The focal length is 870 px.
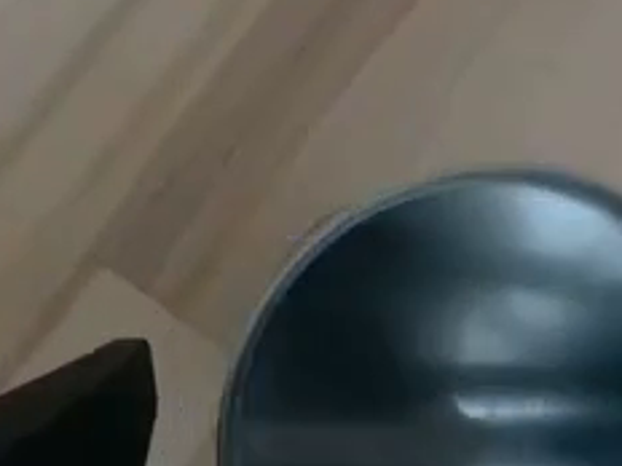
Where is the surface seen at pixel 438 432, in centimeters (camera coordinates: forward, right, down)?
(11.3, 1.7, 2.6)

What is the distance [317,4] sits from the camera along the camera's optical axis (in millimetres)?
201

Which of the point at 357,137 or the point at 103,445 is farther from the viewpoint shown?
the point at 357,137

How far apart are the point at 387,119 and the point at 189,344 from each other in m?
0.07

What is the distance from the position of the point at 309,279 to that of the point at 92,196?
0.331 feet

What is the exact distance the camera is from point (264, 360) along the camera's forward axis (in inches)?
4.49

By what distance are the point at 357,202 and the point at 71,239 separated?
6.5 centimetres

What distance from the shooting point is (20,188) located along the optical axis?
7.90 inches

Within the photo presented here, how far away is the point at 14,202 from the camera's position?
7.90 inches

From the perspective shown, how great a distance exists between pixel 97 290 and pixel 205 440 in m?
0.04

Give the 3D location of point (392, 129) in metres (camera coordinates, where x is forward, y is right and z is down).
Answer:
(0.201, 0.020, -0.024)

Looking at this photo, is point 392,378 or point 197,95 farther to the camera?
point 197,95

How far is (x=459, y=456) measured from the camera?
112 millimetres

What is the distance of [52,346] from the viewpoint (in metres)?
0.20

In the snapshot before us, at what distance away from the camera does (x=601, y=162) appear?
20.2 cm

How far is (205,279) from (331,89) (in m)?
0.05

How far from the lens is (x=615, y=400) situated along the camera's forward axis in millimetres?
110

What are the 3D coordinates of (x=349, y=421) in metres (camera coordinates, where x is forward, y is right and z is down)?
(0.113, 0.005, 0.025)

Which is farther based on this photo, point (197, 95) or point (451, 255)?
point (197, 95)

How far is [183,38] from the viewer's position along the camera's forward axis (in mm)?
201
